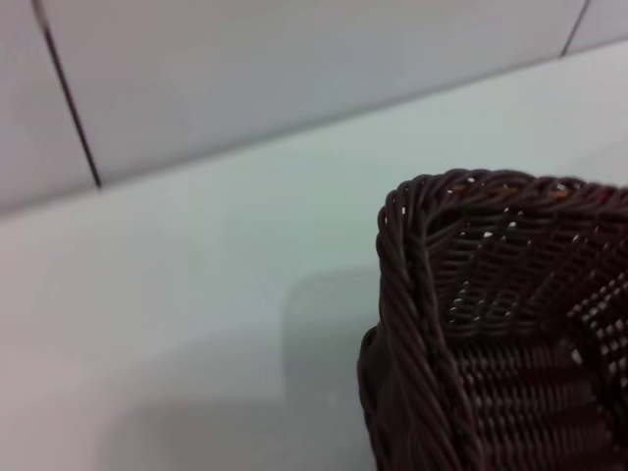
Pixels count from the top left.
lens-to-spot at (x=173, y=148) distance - 0.455 m
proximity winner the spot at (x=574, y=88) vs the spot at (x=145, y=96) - The spot at (x=145, y=96)
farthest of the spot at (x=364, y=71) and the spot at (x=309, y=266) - The spot at (x=364, y=71)
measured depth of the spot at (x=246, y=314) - 0.378 m
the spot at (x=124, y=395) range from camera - 0.347 m
